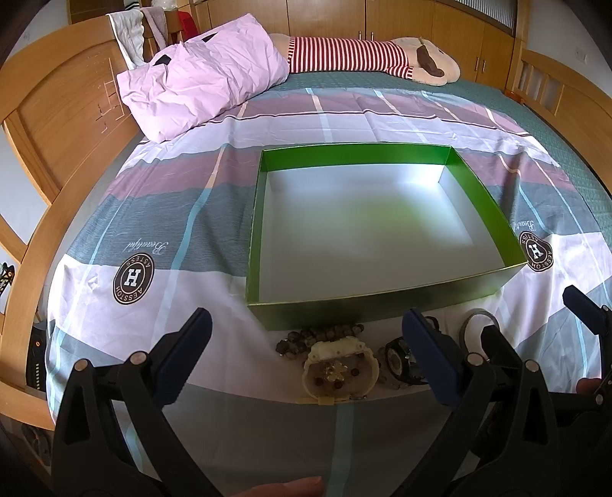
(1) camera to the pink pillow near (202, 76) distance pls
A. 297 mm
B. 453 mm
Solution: B.
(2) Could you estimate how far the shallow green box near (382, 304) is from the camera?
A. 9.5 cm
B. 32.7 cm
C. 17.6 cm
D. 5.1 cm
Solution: C.
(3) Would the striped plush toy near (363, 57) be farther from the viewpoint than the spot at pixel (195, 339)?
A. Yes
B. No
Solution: A.
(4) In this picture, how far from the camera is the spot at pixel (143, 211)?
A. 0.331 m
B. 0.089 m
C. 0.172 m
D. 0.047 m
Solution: A.
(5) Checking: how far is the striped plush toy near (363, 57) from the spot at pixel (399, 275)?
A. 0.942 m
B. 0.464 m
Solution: A.
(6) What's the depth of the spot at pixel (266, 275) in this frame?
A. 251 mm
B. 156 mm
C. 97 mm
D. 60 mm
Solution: A.
